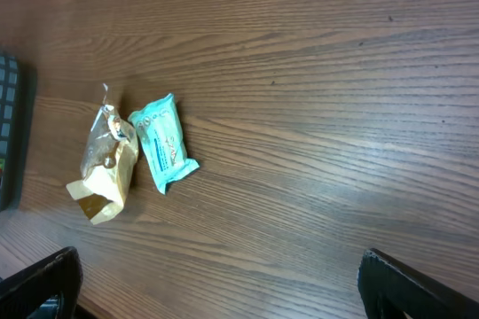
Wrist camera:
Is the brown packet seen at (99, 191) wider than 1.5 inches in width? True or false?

True

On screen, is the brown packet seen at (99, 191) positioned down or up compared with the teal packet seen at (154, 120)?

Down

